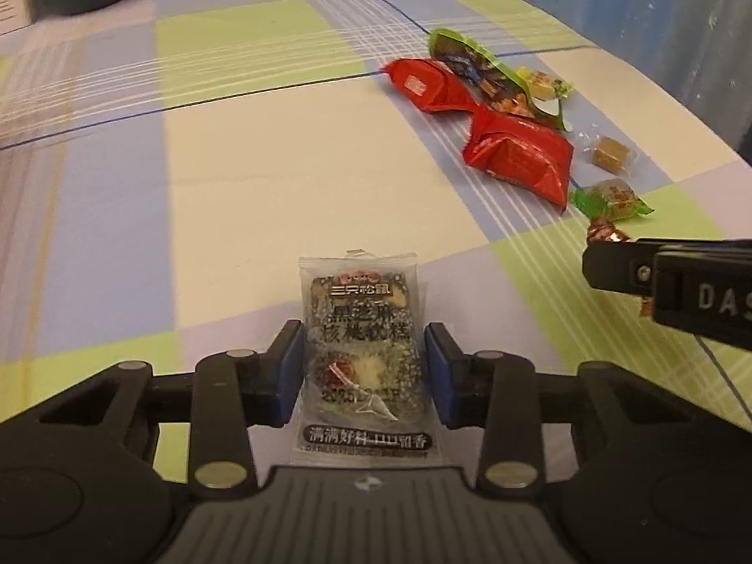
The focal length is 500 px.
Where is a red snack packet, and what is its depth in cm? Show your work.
Pixel: (521, 152)
Opposite edges: (471, 128), (568, 175)
Apparent size = sqrt((568 - 471)^2 + (175 - 128)^2) = 108 px
Actual size ≈ 5.8 cm
Distance = focal length * actual size / apparent size = 500 * 5.8 / 108 = 26.9 cm
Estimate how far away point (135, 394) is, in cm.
7.9
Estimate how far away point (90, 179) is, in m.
0.251
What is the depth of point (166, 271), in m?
0.210
